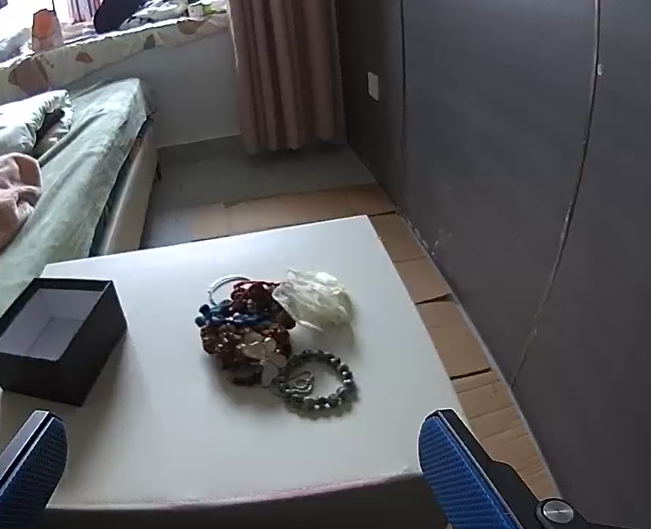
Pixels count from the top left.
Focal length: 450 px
The z-distance from the camera to pixel (381, 151) is 1.55m.
When pixel (490, 509) and pixel (401, 204) are compared by camera distance, the farther is pixel (401, 204).
Given pixel (254, 132) and pixel (262, 414), the farther one from the lens is pixel (254, 132).
Pixel (438, 256) sits 1.21m from the camera.
The camera depth at pixel (549, 505) is 0.07m.
Pixel (381, 151) and pixel (262, 414) are 1.33m apart.
The real-world distance between pixel (438, 256) and pixel (549, 505) is approximately 1.17m.
